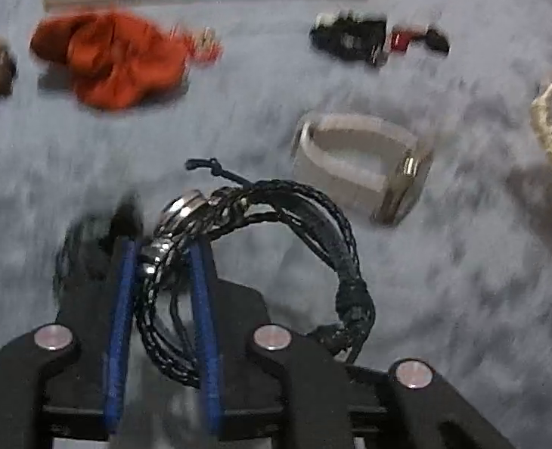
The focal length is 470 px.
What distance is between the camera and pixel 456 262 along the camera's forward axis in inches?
9.11

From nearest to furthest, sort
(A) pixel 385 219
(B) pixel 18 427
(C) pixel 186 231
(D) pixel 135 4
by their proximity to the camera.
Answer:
(B) pixel 18 427 → (C) pixel 186 231 → (A) pixel 385 219 → (D) pixel 135 4

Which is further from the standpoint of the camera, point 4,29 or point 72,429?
point 4,29

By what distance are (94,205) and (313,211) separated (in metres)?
0.12

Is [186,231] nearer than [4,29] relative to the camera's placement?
Yes

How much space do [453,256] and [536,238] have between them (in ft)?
0.22

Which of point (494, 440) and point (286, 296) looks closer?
point (494, 440)

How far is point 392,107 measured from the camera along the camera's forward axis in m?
0.31

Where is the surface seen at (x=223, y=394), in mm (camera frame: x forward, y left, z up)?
(70, 7, -27)

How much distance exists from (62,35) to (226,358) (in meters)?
0.23

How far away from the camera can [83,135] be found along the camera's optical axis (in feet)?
0.80

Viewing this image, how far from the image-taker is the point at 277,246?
0.715ft

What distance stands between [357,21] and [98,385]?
35.8cm

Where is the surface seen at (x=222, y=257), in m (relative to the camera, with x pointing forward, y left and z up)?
(0.210, 0.024, -0.015)

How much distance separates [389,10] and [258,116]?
0.25 meters

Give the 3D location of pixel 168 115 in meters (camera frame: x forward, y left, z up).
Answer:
(0.266, 0.063, 0.064)

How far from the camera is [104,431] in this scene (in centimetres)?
6.5

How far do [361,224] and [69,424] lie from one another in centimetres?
19.2

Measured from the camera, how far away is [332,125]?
0.26 m

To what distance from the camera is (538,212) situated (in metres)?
0.27

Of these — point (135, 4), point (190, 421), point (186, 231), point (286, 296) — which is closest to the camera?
point (186, 231)

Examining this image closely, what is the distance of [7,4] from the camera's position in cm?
33.4

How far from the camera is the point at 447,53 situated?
0.39m
